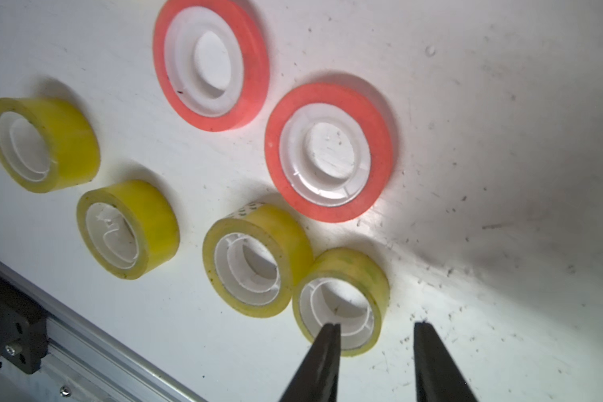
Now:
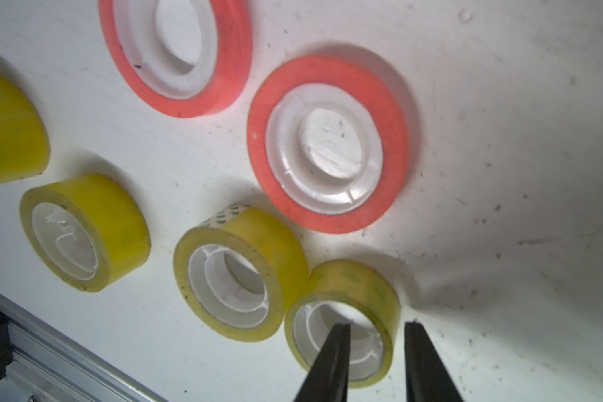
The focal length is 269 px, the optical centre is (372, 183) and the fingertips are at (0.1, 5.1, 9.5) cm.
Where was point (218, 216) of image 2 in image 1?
[239, 211]
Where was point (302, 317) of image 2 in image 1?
[306, 295]
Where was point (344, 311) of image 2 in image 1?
[341, 290]
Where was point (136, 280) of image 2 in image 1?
[166, 272]
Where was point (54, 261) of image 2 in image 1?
[100, 253]
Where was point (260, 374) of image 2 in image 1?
[270, 354]
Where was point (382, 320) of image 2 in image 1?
[372, 294]
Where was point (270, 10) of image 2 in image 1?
[283, 48]
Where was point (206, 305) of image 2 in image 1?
[227, 286]
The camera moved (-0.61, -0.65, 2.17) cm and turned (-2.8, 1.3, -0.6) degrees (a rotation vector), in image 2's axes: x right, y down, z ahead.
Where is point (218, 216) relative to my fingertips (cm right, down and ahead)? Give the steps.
Match in image 1: (239, 211)
Lens distortion: small
With the camera's turn undone = (239, 211) rotated by (2.8, -1.3, 0.6) degrees = (232, 197)
Shift in y = 197 − 216 = -19 px
Pixels from centre = 197 − 183 = 14 px
Depth = (focal length × move down − pixels from centre × move ahead) ÷ shift = (269 × (-0.65) − 14 × 2.17) ÷ (-19) = (-174.85 − 30.38) ÷ (-19) = -205.23 ÷ (-19) = 10.8 cm
Right of the camera = (x − centre x) × depth ÷ focal length = (218 − 372) × 10.8 ÷ 269 = -6.2 cm
Down from the camera = (y − centre y) × depth ÷ focal length = (216 − 183) × 10.8 ÷ 269 = 1.3 cm
Offset = (right, down, depth) − fingertips = (-6.2, 1.3, 10.8) − (0.1, 5.1, 9.5) = (-6.3, -3.8, 1.3) cm
Between the fingers? no
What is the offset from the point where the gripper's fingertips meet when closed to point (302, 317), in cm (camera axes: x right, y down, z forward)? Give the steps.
Match in image 1: (306, 295)
Lens distortion: small
With the camera's turn undone = (306, 295) rotated by (2.8, -1.3, 0.6) degrees = (300, 280)
Shift in y = 280 − 317 = -37 px
Pixels from centre = 280 − 183 = 97 px
Depth = (focal length × move down − pixels from centre × move ahead) ÷ shift = (269 × (-0.65) − 97 × 2.17) ÷ (-37) = (-174.85 − 210.49) ÷ (-37) = -385.34 ÷ (-37) = 10.4 cm
Right of the camera ≈ -2.7 cm
Down from the camera ≈ 4.8 cm
Offset = (right, down, depth) − fingertips = (-2.7, 4.8, 10.4) − (0.1, 5.1, 9.5) = (-2.8, -0.3, 0.9) cm
Between the fingers? maybe
